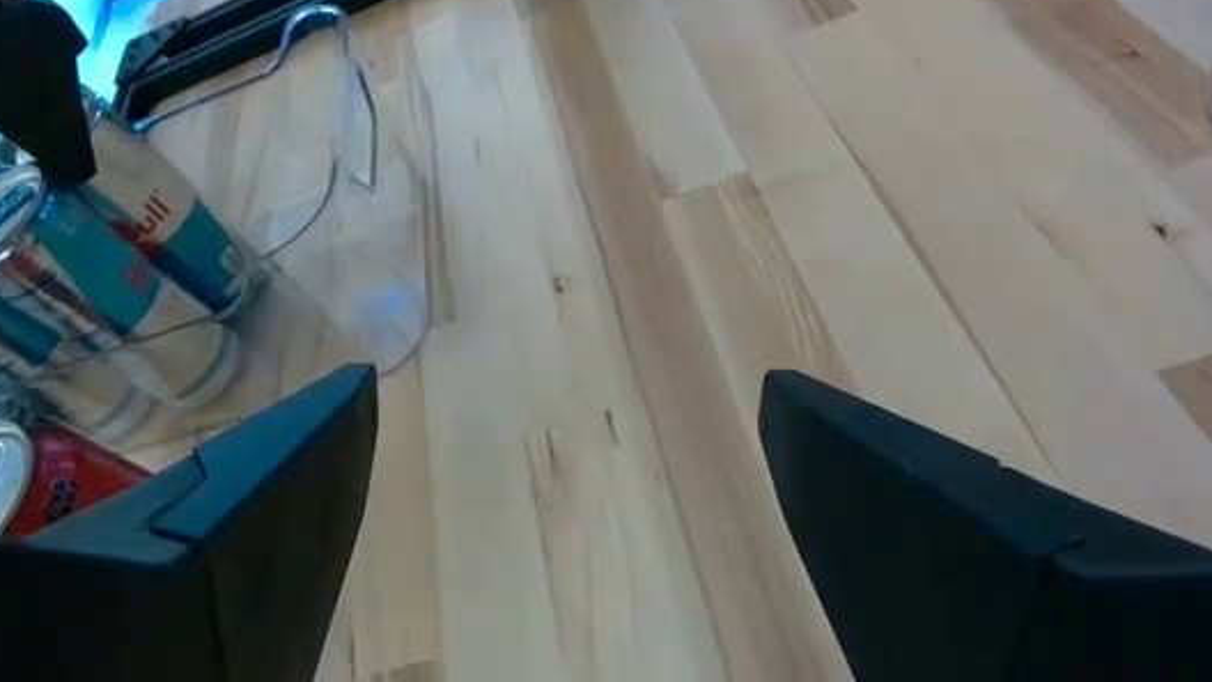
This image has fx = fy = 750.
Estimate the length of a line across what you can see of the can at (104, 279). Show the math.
Actual span ≈ 5.0 cm
Edges: (67, 337), (129, 243)
Apparent span = √((129 - 67)² + (337 - 243)²) = 113 px
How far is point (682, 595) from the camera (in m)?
0.259
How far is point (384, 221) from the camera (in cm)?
42.7
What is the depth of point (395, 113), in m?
0.483
